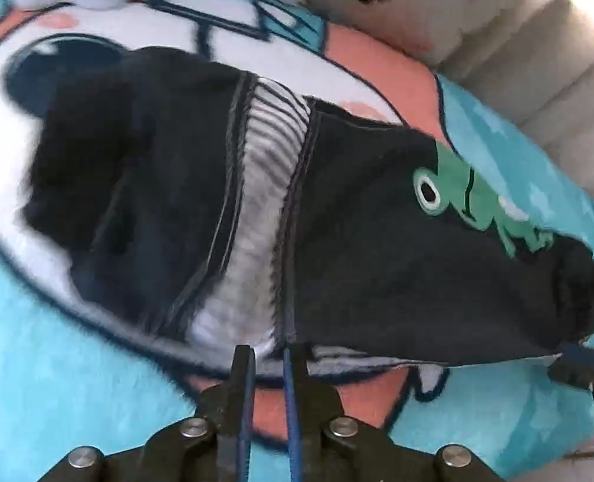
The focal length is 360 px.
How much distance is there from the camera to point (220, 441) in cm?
7.0

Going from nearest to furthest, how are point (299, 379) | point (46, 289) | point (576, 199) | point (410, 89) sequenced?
point (299, 379)
point (46, 289)
point (410, 89)
point (576, 199)

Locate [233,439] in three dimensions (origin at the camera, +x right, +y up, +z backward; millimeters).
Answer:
(-13, -43, -70)

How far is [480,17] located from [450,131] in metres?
0.129

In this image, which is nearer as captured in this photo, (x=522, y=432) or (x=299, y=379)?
(x=299, y=379)

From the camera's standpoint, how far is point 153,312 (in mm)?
142

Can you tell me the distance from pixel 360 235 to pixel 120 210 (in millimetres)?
115

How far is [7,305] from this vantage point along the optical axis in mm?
118

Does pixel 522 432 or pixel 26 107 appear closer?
pixel 26 107

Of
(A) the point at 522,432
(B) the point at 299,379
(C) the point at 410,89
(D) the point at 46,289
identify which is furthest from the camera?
(C) the point at 410,89

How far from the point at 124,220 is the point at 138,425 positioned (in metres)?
0.088

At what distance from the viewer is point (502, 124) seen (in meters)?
0.403

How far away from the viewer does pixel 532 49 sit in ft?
1.112

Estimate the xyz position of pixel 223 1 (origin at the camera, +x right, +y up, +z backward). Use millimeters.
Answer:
(-59, 208, -259)

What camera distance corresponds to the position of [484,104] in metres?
0.402

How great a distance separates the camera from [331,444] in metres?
0.071

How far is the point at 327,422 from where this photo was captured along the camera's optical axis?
77mm

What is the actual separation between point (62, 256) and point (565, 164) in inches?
28.60

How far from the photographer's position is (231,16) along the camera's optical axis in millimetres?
254

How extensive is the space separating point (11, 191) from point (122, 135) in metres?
0.064

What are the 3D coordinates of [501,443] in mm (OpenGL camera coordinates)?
(152, -143, -203)

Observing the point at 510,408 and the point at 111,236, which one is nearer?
the point at 111,236

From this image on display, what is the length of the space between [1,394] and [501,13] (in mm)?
508
